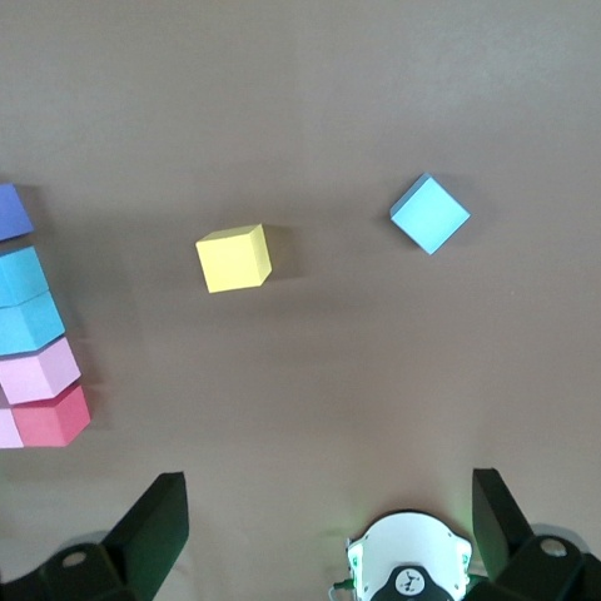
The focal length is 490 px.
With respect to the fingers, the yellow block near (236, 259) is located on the left.
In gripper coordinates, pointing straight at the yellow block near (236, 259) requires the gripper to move up.
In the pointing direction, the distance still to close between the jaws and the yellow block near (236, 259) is 38.8 centimeters.
